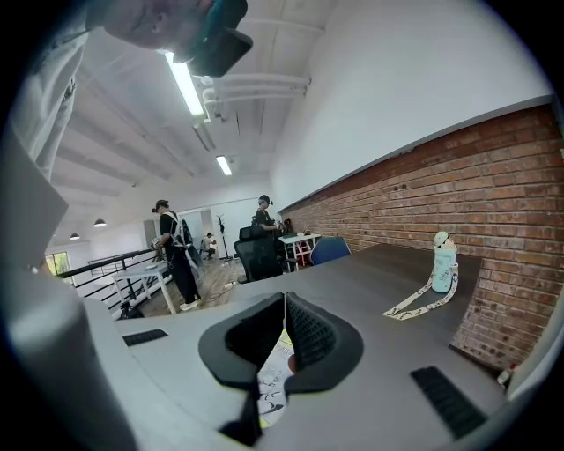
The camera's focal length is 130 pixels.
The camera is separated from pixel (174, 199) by 4.749 m.
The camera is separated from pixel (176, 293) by 2.504 m.
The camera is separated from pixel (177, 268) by 1.898 m.
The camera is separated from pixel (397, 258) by 0.734 m.
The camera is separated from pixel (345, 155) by 1.214 m.
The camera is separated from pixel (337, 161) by 1.362 m.
